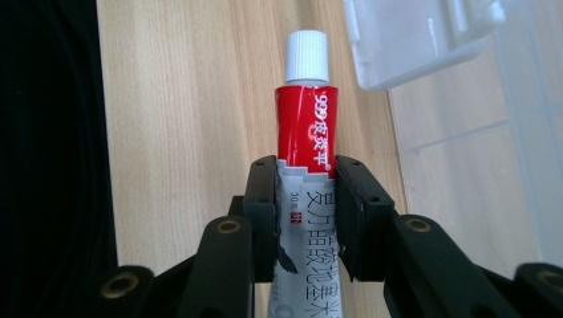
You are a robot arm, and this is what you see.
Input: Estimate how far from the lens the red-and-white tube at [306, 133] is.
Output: Close to 8.8 centimetres.
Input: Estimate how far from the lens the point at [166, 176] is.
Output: Close to 17.2 centimetres.
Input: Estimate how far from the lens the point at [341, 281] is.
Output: Close to 17.5 centimetres.
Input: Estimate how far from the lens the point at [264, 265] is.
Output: Close to 7.6 centimetres.
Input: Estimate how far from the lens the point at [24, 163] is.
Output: Close to 19.6 centimetres.
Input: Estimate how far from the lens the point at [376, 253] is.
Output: Close to 7.3 centimetres.
